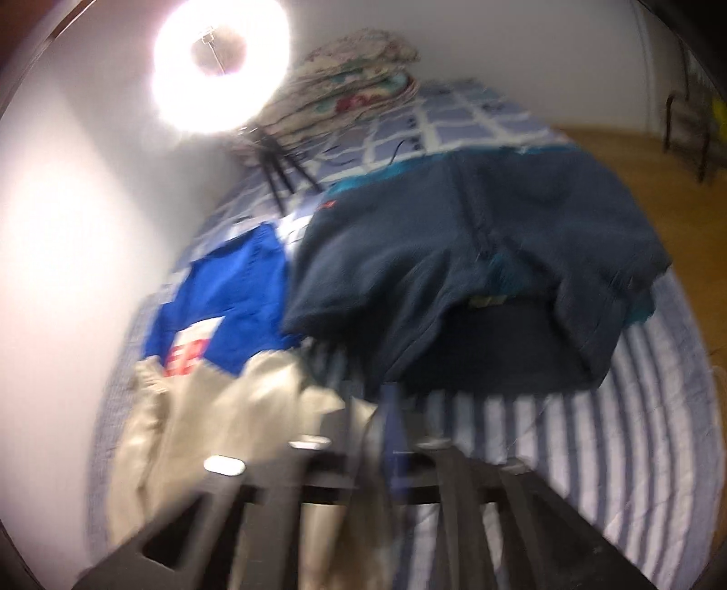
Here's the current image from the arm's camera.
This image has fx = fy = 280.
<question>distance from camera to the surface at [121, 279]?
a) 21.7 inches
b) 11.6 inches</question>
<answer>a) 21.7 inches</answer>
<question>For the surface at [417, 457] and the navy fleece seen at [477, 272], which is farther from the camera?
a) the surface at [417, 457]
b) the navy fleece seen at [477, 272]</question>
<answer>b) the navy fleece seen at [477, 272]</answer>
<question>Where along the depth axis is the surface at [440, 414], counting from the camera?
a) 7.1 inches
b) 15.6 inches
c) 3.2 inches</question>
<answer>a) 7.1 inches</answer>
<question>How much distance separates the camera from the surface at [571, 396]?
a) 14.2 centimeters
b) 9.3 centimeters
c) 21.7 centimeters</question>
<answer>a) 14.2 centimeters</answer>
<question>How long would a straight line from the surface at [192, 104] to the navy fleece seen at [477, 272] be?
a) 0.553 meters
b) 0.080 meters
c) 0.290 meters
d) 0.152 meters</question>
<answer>a) 0.553 meters</answer>
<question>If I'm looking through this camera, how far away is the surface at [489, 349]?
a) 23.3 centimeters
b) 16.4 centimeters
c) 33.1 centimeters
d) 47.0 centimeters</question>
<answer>b) 16.4 centimeters</answer>
